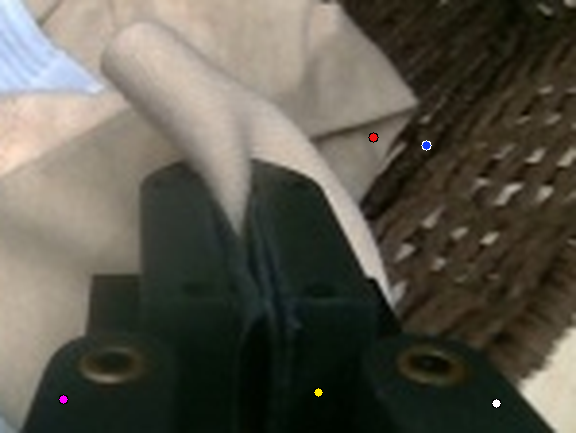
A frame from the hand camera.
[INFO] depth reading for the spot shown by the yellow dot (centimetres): 8.1
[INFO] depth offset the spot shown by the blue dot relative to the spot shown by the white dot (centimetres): 22.6
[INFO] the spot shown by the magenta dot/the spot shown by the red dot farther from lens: spot shown by the red dot
